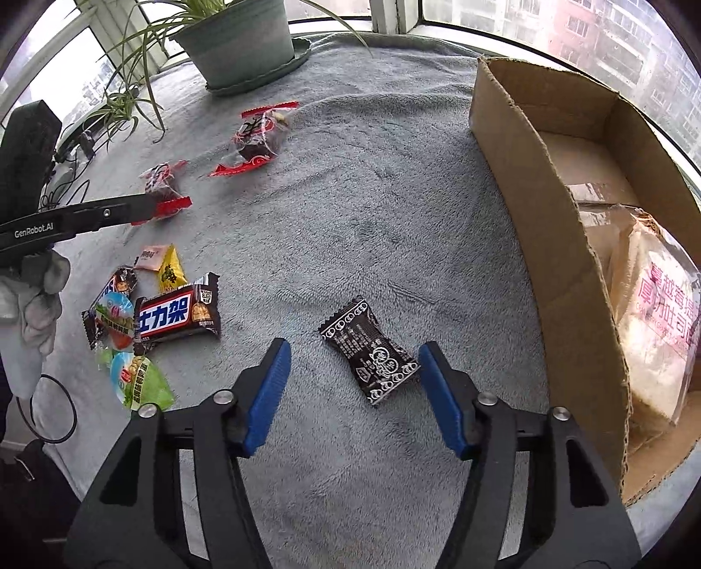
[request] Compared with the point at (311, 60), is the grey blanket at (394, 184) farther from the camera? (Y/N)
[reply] N
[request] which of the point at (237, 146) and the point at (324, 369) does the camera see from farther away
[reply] The point at (237, 146)
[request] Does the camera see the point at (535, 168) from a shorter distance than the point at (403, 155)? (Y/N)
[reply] Y
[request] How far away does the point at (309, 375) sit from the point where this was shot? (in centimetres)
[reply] 12.6 cm
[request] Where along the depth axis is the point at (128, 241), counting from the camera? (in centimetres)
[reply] 18.7 cm
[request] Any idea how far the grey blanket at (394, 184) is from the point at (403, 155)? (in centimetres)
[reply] 2.8 cm
